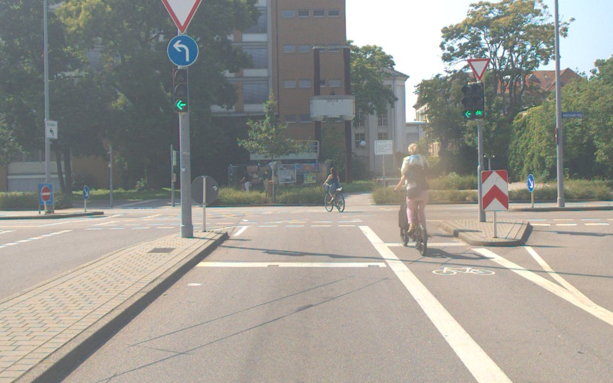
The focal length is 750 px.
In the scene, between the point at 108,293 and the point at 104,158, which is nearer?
the point at 108,293

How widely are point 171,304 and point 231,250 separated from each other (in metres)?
5.18

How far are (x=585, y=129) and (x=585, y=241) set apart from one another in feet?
111

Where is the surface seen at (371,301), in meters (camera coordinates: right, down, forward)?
(0.73, 1.19, 8.46)

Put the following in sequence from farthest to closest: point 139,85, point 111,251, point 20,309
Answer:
point 139,85
point 111,251
point 20,309

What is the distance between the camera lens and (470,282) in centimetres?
970

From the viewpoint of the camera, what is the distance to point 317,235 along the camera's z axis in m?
16.4

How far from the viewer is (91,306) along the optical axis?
24.9ft

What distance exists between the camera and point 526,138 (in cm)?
6063

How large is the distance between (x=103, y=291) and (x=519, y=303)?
4.57m

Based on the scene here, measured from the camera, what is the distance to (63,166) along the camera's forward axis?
222 ft

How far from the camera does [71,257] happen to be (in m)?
13.0

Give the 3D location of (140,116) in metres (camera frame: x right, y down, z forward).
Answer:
(-11.56, -4.98, 52.27)

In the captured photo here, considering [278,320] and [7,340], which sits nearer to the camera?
[7,340]

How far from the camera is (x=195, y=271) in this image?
1066 cm

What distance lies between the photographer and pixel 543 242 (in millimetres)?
14418

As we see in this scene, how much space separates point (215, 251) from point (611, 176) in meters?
40.1

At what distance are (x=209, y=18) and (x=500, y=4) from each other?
28.5 metres

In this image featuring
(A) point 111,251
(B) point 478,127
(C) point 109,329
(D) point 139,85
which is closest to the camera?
(C) point 109,329

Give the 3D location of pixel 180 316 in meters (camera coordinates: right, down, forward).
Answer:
(-1.26, 1.19, 7.59)

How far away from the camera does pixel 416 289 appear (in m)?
9.22

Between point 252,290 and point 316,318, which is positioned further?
point 252,290

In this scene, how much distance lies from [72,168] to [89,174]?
166 centimetres
